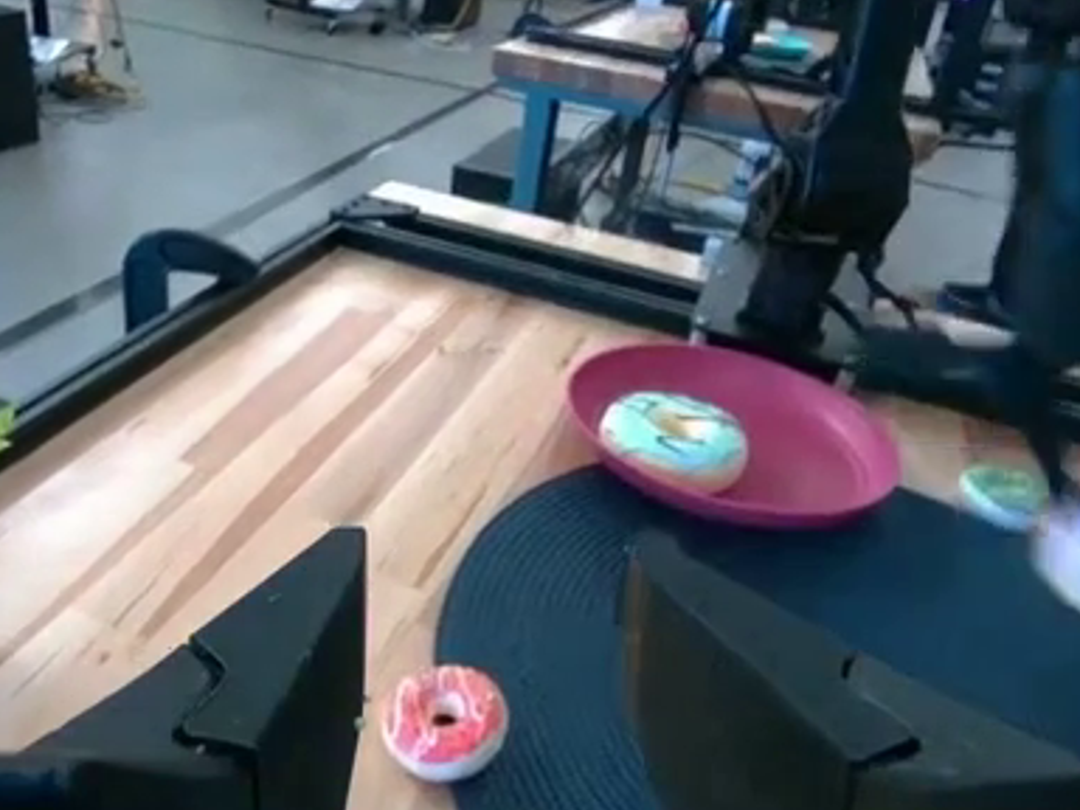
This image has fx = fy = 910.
A grasp on the cream donut @ (448,707) requires a jaw opening of about 2 inches.
The cream donut @ (448,707) appears at a camera distance of 14 inches.
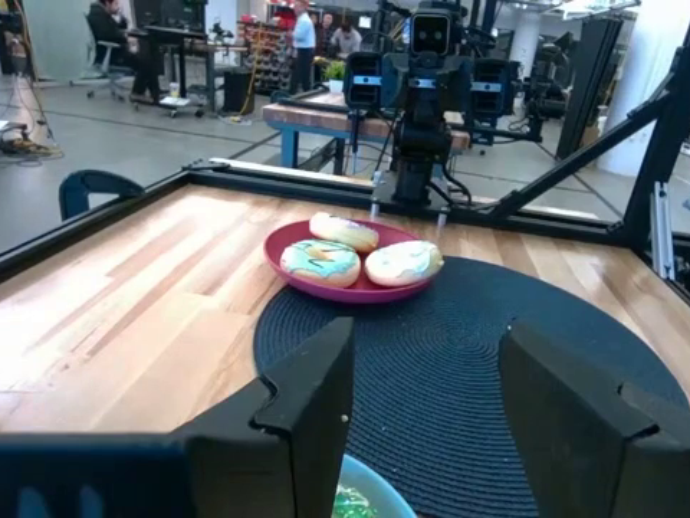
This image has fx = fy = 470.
A grasp on the small yellow donut @ (407,261) requires a jaw opening of about 3 inches.
The cream donut @ (324,261) appears at a camera distance of 19 inches.
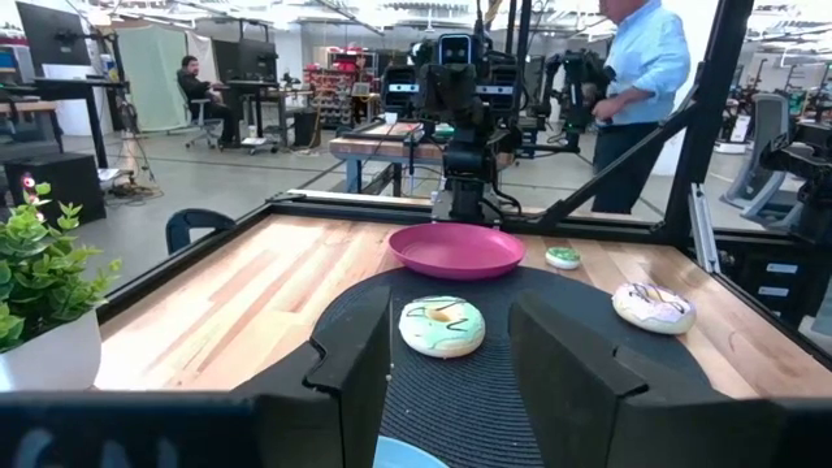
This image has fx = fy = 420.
The cream donut @ (440,320) appears at a camera distance of 17 inches.
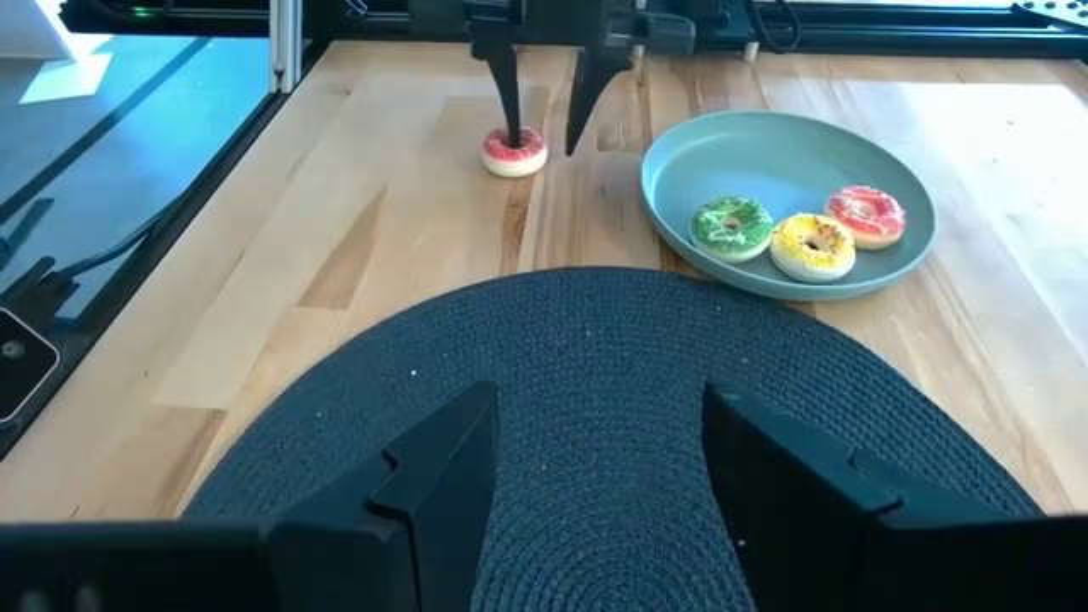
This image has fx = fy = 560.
The green donut @ (731,221) appears at a camera distance of 13 inches.
